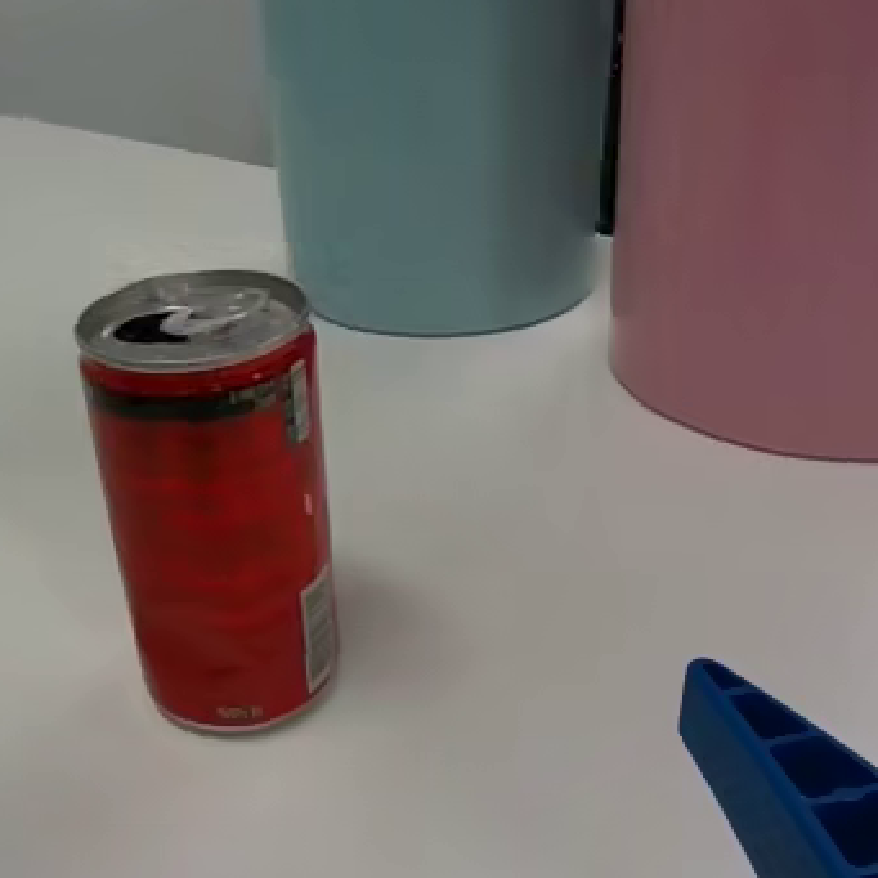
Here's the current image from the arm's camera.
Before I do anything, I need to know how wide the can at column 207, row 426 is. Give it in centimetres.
5.0 cm.

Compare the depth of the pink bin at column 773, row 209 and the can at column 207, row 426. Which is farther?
The pink bin.

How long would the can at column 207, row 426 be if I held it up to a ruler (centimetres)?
11.1 cm.

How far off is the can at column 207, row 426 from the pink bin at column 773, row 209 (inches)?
8.1 in.

